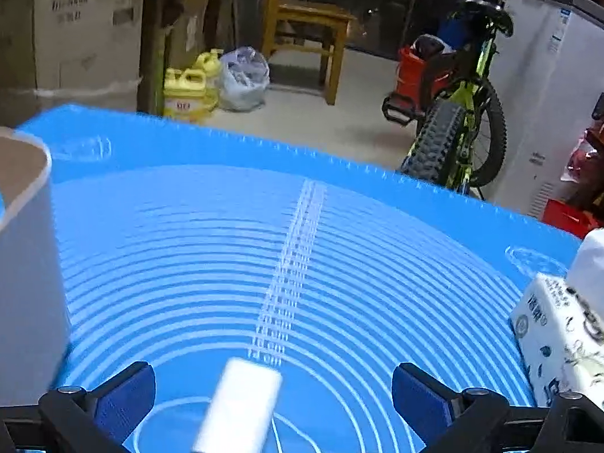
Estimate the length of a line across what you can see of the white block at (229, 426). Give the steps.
Physical size: about 2.7 cm
Opposite edges: (202, 420), (267, 436)
Size in pixels = sqrt((267 - 202)^2 + (436 - 420)^2) = 67 px
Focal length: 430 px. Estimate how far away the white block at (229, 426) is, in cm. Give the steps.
Distance = focal length * physical size / size in pixels = 430 * 2.7 / 67 = 17.3 cm
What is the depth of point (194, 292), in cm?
27.7
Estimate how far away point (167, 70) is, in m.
1.273
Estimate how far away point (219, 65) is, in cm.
150.6
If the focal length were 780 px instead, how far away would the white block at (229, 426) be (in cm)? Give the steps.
Distance = focal length * physical size / size in pixels = 780 * 2.7 / 67 = 31.4 cm
